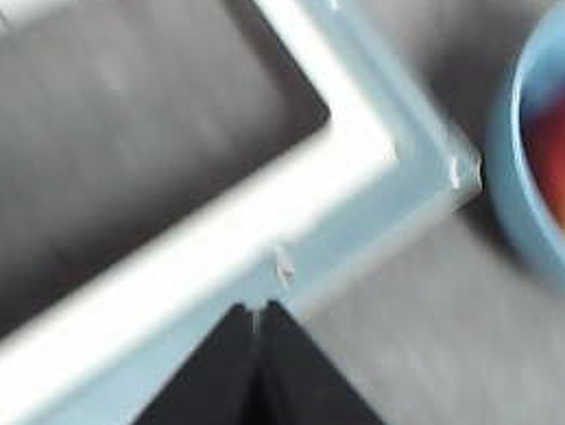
Tell me the distance from the camera to pixel (42, 120). No need to be exact. Say it as you would aloud.
thirty-six centimetres

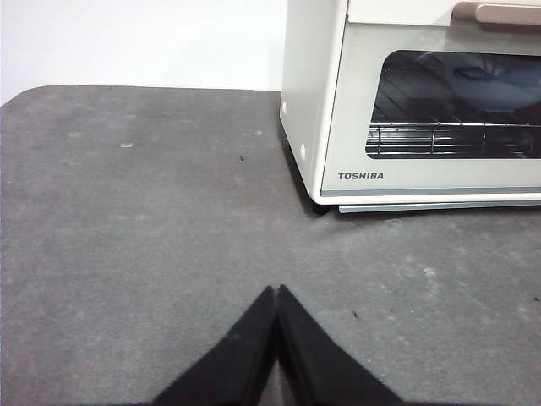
Tell me the distance from the camera to the beige handle at (507, 13). No need to be exact. Say it as you would aloud.
twenty-four centimetres

